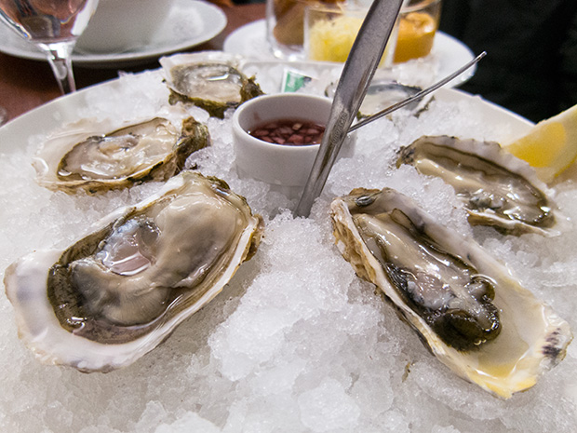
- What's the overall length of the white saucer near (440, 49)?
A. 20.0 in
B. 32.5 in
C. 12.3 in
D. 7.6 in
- D. 7.6 in
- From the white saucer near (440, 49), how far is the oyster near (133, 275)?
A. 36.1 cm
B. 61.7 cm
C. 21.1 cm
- A. 36.1 cm
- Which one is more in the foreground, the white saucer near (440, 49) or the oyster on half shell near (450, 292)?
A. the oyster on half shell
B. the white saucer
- A. the oyster on half shell
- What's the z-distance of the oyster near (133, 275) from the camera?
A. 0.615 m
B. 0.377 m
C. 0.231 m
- C. 0.231 m
